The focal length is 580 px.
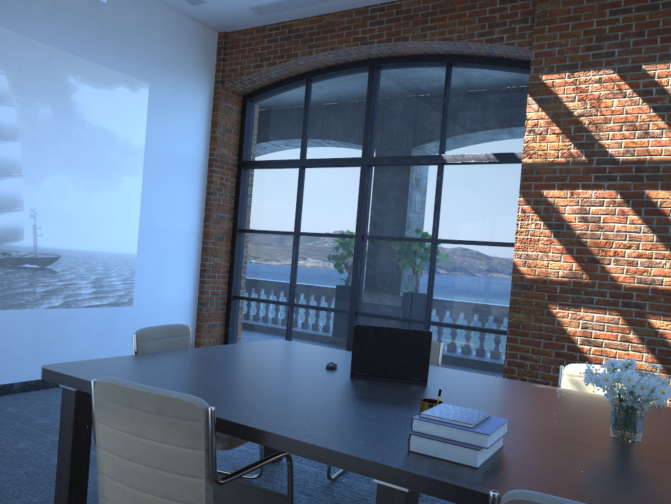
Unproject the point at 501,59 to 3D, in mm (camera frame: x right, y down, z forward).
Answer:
(1576, -2044, 5507)

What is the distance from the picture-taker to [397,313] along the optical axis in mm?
6108

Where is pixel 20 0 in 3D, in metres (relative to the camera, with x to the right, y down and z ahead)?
(-2.68, -2.33, 4.94)

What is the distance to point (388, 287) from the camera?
6.17 metres

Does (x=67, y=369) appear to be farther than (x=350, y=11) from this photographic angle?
No

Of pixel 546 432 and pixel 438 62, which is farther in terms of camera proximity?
pixel 438 62

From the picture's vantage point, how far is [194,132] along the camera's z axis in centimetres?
673

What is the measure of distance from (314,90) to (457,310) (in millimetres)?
3042

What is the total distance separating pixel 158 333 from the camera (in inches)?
136

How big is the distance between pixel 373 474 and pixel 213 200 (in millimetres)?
5637

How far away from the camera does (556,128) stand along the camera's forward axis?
485cm

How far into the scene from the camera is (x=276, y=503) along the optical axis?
92.5 inches

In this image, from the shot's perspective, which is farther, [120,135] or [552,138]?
[120,135]

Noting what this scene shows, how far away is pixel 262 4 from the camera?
6.03 meters

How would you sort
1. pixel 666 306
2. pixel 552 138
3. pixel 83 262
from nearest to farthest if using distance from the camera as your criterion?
pixel 666 306 < pixel 552 138 < pixel 83 262

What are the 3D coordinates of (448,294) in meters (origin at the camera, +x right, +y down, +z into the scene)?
(1.13, 0.20, 5.82)

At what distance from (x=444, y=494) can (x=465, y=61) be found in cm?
500

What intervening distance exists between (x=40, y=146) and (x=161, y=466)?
13.9 ft

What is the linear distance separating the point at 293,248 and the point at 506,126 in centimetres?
269

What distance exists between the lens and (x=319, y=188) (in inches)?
263

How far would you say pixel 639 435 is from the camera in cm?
217

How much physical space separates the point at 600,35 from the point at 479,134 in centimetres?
136

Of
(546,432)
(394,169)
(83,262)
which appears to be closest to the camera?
(546,432)
